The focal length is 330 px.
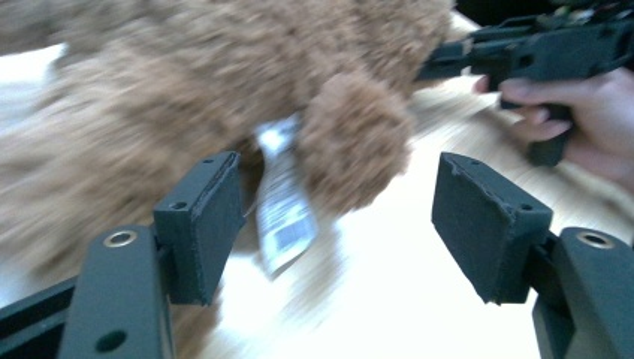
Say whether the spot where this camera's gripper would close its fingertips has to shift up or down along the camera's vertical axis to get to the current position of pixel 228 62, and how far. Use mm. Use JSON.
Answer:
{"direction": "up", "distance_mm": 46}

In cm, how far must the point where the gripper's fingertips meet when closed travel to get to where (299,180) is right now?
5.7

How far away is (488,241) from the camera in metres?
0.08

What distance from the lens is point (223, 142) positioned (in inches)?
5.63

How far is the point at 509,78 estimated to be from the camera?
221 millimetres

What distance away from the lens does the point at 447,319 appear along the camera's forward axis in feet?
0.58

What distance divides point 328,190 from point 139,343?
4.52 inches

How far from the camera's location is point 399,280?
0.18m

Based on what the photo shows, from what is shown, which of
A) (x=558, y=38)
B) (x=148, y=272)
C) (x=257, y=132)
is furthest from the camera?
(x=558, y=38)

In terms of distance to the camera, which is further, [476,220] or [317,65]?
[317,65]

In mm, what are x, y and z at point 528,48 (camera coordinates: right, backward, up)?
(135, -205, 84)

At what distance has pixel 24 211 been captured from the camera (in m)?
0.10

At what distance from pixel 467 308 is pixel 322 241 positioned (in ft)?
0.30

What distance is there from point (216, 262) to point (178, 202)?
0.02m

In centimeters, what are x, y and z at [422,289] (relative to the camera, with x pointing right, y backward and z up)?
(6.0, -18.5, -6.3)

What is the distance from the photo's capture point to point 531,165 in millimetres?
283

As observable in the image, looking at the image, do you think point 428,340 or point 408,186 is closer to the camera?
point 428,340

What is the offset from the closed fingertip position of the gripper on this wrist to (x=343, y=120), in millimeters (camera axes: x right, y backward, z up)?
(8, -46, 23)

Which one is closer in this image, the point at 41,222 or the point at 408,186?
the point at 41,222

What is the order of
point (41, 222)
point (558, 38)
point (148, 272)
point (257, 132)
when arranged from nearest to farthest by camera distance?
1. point (148, 272)
2. point (41, 222)
3. point (257, 132)
4. point (558, 38)

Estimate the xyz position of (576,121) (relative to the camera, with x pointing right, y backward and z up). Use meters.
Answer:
(0.193, -0.239, 0.043)

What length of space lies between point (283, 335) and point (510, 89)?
0.708 feet

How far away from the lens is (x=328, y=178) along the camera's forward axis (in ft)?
0.51

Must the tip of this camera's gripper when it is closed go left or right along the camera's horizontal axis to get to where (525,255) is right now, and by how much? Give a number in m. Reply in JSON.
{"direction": "right", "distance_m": 0.042}

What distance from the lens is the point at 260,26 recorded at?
0.477 ft

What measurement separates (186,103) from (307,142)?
0.179 ft

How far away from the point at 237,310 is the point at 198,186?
0.302 feet
